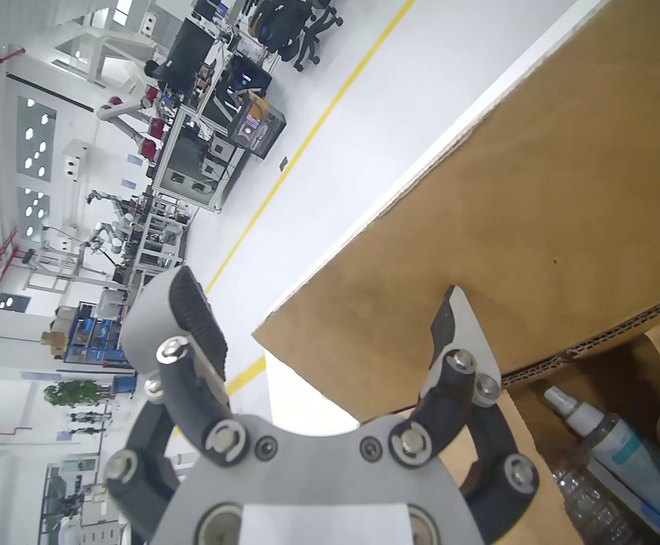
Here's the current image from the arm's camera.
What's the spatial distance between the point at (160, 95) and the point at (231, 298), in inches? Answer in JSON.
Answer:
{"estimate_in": 93.2}
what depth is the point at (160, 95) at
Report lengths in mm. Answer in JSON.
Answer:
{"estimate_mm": 2555}
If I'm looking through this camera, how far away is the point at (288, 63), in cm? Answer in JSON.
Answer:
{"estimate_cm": 280.4}
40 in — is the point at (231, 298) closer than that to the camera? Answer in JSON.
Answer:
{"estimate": false}
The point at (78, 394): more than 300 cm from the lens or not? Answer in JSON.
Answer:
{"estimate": true}
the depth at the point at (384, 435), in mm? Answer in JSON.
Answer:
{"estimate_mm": 60}
